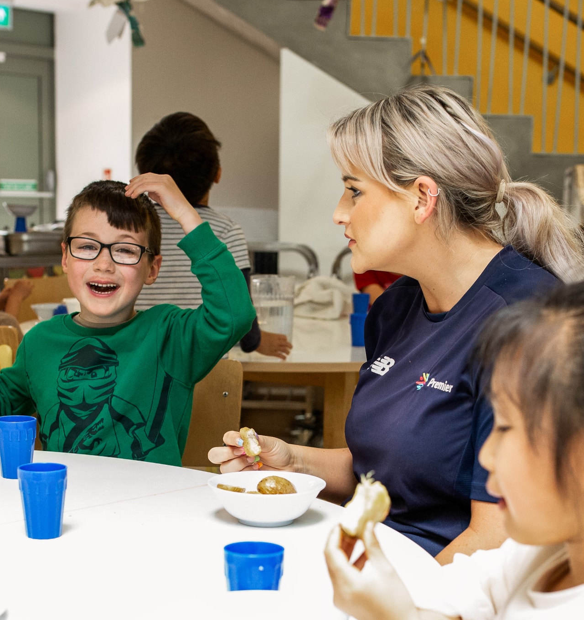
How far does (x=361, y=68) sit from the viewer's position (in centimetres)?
492

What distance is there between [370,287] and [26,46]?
636cm

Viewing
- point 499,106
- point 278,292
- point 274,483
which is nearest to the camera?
point 274,483

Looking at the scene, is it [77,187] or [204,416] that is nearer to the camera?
[204,416]

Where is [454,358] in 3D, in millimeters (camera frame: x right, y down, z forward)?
(231, 69, 1365)

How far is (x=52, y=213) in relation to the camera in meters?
9.11

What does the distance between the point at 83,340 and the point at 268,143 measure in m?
4.83

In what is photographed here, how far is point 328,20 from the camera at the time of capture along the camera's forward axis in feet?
15.8

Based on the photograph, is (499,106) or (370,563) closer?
(370,563)

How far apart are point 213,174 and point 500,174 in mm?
1572

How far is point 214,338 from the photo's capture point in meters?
1.80

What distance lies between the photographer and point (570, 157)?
488 centimetres

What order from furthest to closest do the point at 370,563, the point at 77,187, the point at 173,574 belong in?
the point at 77,187 → the point at 173,574 → the point at 370,563

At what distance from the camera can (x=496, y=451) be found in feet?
2.76

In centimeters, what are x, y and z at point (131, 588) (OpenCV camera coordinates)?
(-17, 30, 106)

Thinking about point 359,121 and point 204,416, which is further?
point 204,416

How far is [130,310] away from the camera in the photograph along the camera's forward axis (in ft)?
6.25

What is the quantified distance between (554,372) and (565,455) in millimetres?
68

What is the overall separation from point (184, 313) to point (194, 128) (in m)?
1.10

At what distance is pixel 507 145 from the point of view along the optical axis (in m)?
4.77

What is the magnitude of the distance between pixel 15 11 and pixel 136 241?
7.39 m

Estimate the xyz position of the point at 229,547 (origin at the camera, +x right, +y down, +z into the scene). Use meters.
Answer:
(-0.07, 0.25, 1.01)

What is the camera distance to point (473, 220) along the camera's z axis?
1460mm
